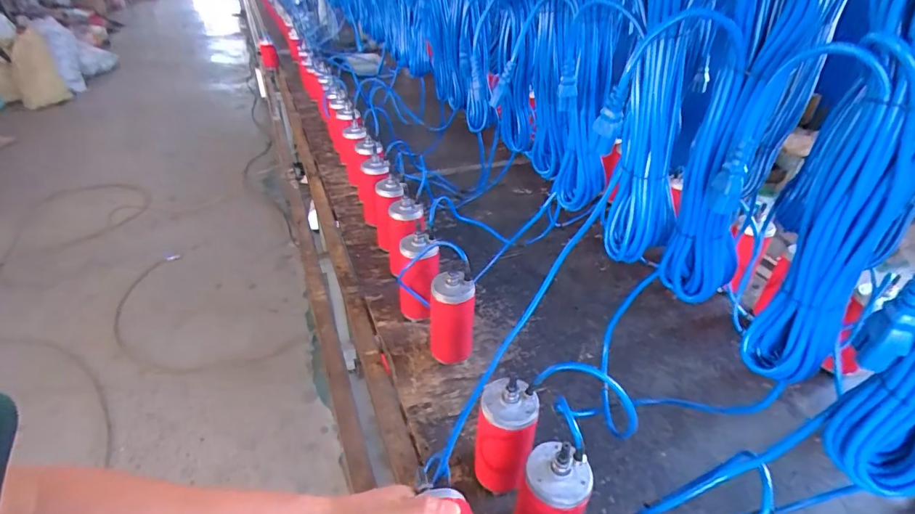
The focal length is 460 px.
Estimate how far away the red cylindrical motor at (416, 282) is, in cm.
92.3
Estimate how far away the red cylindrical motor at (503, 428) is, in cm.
63.6
